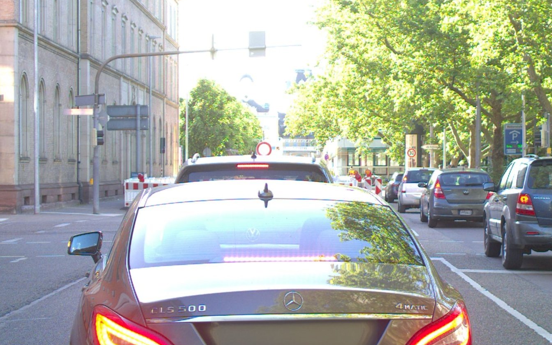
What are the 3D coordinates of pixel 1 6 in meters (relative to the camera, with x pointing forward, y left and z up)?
(44.65, 8.62, 5.19)

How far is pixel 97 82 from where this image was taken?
187 feet

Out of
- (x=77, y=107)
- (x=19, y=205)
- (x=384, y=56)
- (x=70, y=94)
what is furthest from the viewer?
(x=384, y=56)

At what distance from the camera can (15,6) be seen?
4456 centimetres

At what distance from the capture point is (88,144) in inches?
2218

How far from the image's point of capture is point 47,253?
25.7 m

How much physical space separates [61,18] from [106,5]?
9.41 metres

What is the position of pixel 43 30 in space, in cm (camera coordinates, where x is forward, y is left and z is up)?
(4666, 764, 463)

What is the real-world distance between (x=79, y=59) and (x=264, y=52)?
9.44m

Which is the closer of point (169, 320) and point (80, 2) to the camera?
point (169, 320)

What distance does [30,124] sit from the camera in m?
44.8

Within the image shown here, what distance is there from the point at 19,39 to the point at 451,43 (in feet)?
92.8

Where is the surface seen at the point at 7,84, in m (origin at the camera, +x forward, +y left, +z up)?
(44.66, 8.46, 2.76)

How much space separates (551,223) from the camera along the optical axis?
20.3 metres

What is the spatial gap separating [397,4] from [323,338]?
216ft

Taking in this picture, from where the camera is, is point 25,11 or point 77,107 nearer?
point 25,11

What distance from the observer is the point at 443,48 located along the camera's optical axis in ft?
217

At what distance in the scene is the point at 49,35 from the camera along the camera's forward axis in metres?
44.9

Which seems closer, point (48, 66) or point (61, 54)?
point (48, 66)

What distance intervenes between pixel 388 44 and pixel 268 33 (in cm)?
2835

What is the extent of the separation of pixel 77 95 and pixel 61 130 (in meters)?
3.85

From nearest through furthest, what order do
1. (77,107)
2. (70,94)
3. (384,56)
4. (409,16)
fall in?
(77,107) < (70,94) < (409,16) < (384,56)

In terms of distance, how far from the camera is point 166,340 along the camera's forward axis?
5.71m
